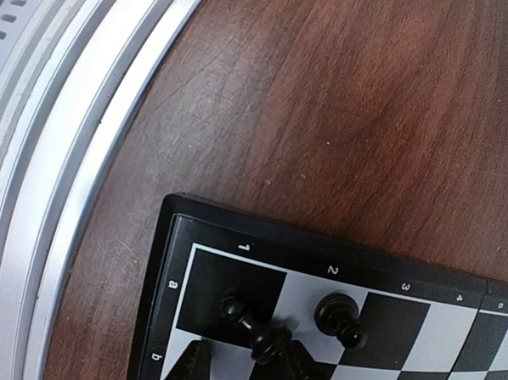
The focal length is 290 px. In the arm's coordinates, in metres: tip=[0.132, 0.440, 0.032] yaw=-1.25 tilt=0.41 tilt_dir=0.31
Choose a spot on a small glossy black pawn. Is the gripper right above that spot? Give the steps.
Small glossy black pawn: pixel (268, 341)
Spot straight below the gripper: (245, 352)
Error right in the picture ≈ 0.008 m
Error up in the picture ≈ 0.009 m
Picture right, in the arm's axes = (cos(yaw), sin(yaw)) = (cos(-1.25), sin(-1.25)) = (0.315, -0.949)
Picture up, in the arm's axes = (-sin(yaw), cos(yaw)) = (0.949, 0.315)
Move = error right × picture right + error up × picture up = 0.008 × (0.315, -0.949) + 0.009 × (0.949, 0.315) = (0.011, -0.005) m
New position = tip + move = (0.132, 0.440) + (0.011, -0.005) = (0.143, 0.435) m
Length of the move = √(0.011² + (-0.005)²) = 0.012 m
Lined up (within 0.02 m)? 0.012 < 0.02, so yes
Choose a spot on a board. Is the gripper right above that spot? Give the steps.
Board: pixel (435, 321)
Spot straight below the gripper: (245, 352)
Error right in the picture ≈ 0.079 m
Error up in the picture ≈ 0.003 m
Picture right, in the arm's axes = (cos(yaw), sin(yaw)) = (cos(-1.25), sin(-1.25)) = (0.315, -0.949)
Picture up, in the arm's axes = (-sin(yaw), cos(yaw)) = (0.949, 0.315)
Move = error right × picture right + error up × picture up = 0.079 × (0.315, -0.949) + 0.003 × (0.949, 0.315) = (0.028, -0.074) m
New position = tip + move = (0.132, 0.440) + (0.028, -0.074) = (0.160, 0.366) m
Length of the move = √(0.028² + (-0.074)²) = 0.079 m
Lined up (within 0.02 m)? 0.079 ≥ 0.02, so no
